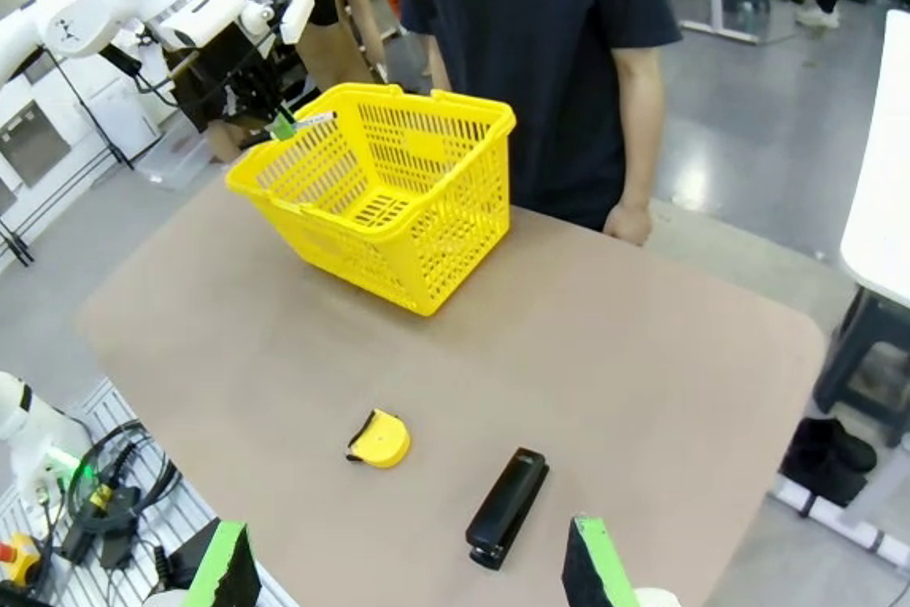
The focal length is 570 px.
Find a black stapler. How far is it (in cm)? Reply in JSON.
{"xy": [491, 533], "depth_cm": 50.1}
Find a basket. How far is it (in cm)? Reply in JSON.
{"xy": [386, 194], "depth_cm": 92.5}
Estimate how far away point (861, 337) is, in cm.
108.9
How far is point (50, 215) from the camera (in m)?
3.91
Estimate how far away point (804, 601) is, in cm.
103.5
